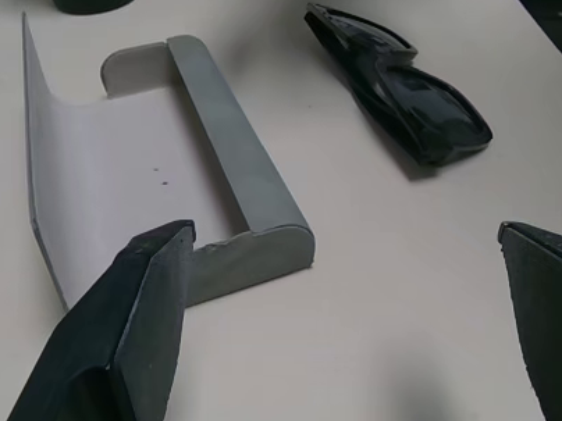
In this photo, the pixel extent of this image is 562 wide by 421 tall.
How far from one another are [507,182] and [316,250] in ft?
0.285

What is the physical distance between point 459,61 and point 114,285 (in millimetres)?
256

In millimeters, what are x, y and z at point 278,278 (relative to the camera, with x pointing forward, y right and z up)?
(197, 0, -24)

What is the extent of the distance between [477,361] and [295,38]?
230mm

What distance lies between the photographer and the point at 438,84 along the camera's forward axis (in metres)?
0.262

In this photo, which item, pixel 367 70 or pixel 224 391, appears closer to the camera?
pixel 224 391

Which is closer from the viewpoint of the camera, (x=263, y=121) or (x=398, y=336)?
(x=398, y=336)

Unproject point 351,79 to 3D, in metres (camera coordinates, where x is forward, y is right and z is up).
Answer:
(0.280, 0.037, 0.068)

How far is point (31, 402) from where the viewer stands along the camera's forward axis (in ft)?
0.243

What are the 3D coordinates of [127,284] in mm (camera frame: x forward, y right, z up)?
(95, -26, -12)

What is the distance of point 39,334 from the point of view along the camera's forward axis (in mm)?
188

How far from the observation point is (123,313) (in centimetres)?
8.8

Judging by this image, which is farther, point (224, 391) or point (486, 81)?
point (486, 81)

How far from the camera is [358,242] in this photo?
0.206m

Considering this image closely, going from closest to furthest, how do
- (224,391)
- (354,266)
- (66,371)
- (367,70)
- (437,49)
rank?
(66,371) < (224,391) < (354,266) < (367,70) < (437,49)

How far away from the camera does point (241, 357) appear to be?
17.5 centimetres

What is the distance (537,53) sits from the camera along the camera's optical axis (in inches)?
11.67

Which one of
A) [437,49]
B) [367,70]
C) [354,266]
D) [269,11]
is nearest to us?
[354,266]

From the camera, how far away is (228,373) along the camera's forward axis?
17.2 centimetres

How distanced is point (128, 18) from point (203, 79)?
0.488ft

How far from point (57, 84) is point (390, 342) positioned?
0.238 meters

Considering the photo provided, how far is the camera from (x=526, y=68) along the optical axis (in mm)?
285

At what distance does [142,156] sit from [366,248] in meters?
0.115
